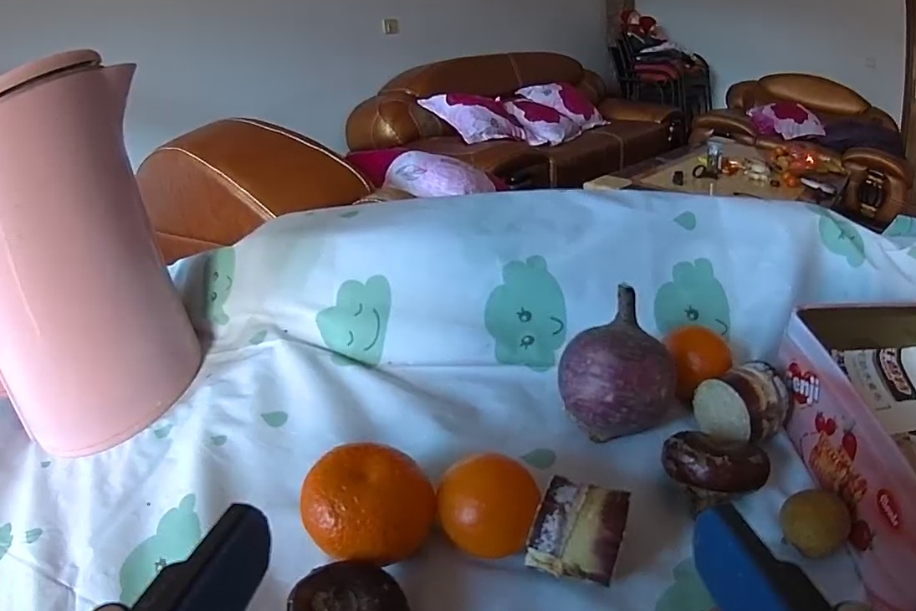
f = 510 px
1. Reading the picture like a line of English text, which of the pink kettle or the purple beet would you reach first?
The pink kettle
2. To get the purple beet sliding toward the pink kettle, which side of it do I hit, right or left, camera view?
Right
